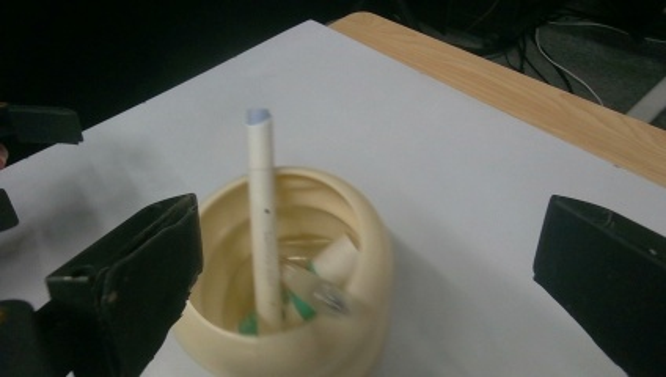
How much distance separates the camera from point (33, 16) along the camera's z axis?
640mm

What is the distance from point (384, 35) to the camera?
47.2 cm

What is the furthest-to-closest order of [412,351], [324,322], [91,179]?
[91,179] > [412,351] > [324,322]

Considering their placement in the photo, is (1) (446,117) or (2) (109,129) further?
(2) (109,129)

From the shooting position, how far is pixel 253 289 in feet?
0.701

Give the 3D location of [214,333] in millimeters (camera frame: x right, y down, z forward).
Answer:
(-43, 53, 124)

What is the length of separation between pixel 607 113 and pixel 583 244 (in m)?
0.357

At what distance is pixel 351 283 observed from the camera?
13.1 centimetres

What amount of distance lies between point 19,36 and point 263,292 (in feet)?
2.623

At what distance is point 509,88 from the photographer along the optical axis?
37.7cm

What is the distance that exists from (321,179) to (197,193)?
173 mm

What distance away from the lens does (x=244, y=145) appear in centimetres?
33.0

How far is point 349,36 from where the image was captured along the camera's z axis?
48.0 cm

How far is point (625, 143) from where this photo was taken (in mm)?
311

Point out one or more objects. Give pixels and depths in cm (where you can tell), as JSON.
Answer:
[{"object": "holder", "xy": [291, 266]}, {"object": "pen", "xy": [263, 228], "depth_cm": 16.1}]

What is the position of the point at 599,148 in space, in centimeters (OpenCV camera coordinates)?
(24.4, -3.7, 31.0)

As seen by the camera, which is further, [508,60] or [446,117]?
[508,60]

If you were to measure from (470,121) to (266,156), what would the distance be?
0.234m
